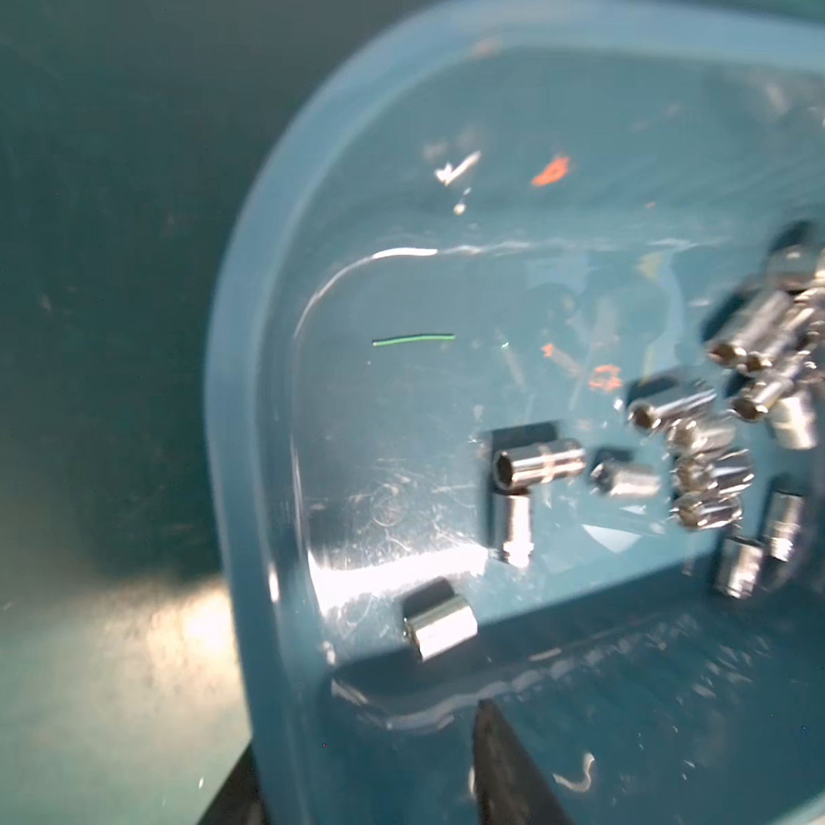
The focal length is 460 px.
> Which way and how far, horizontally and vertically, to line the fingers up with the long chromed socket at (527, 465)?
Just 0.043 m right and 0.015 m up.
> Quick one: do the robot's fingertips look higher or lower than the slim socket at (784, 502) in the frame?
In the frame, the robot's fingertips appear lower than the slim socket at (784, 502).
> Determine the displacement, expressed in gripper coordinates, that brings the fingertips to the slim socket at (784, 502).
Move the gripper 0.166 m right, 0.024 m down and 0.096 m forward.
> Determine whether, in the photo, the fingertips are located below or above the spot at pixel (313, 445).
The fingertips appear below the spot at pixel (313, 445) in the photo.
